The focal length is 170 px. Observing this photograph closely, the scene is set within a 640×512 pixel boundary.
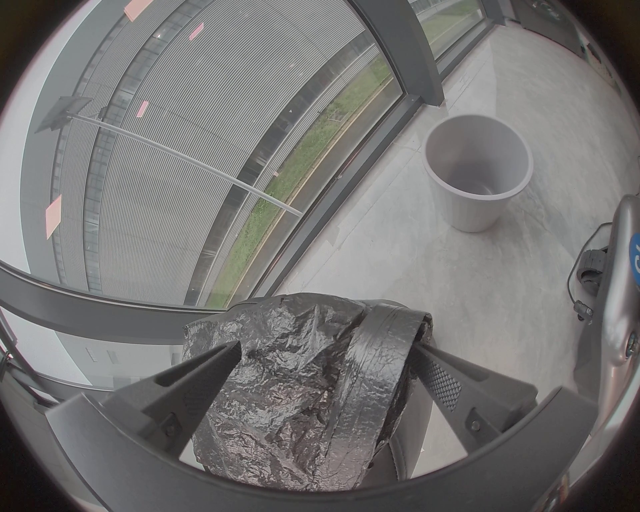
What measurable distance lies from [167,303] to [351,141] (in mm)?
989

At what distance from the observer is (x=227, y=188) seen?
47.6 centimetres

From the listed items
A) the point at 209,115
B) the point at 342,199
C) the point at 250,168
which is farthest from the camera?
the point at 342,199

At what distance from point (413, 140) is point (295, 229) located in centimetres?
60.2

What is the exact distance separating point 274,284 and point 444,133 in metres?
0.785

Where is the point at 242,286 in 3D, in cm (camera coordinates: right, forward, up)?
(-35.6, 75.3, -13.3)

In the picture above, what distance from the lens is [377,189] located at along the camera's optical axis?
594 millimetres

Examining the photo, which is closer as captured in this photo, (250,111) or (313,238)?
(250,111)

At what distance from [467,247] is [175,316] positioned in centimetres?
107.7

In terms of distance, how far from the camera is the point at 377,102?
1.714 feet

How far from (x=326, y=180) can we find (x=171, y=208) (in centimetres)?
55.7

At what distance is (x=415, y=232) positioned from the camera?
49.3 centimetres

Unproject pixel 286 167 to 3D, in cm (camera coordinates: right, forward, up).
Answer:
(-11.2, 53.9, 30.3)

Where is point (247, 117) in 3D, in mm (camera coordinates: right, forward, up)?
(-200, 376, 389)

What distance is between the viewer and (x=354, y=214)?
632mm

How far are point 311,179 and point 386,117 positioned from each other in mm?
424

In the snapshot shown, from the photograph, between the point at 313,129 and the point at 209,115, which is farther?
the point at 313,129

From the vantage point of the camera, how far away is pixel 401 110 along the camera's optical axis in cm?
53.2

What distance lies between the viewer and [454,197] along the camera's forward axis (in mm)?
260

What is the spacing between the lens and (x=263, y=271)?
2.537 feet

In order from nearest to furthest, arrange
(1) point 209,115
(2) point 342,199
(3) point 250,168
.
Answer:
1. (1) point 209,115
2. (3) point 250,168
3. (2) point 342,199

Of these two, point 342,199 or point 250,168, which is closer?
point 250,168

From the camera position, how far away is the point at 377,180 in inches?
23.62
